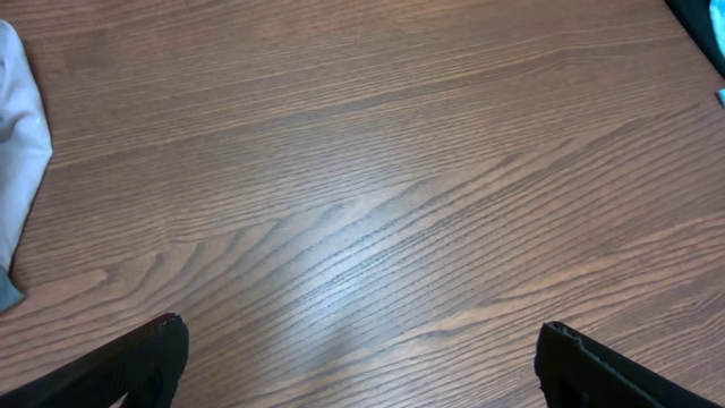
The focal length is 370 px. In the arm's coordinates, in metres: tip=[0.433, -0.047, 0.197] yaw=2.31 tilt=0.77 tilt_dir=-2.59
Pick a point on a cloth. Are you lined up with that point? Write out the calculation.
Cloth: at (26, 151)
Going straight down, the gripper lands at: (315, 323)
Error right in the picture ≈ -0.222 m
Error up in the picture ≈ 0.123 m
Picture right, in the arm's axes = (cos(yaw), sin(yaw)) = (cos(2.31), sin(2.31)) = (-0.674, 0.739)
Picture up, in the arm's axes = (-sin(yaw), cos(yaw)) = (-0.739, -0.674)
Move = error right × picture right + error up × picture up = -0.222 × (-0.674, 0.739) + 0.123 × (-0.739, -0.674) = (0.059, -0.247) m
New position = tip + move = (0.433, -0.047) + (0.059, -0.247) = (0.492, -0.294) m
Distance to move = √(0.059² + (-0.247)²) = 0.254 m
Lined up (within 0.02 m)? 0.254 ≥ 0.02, so no
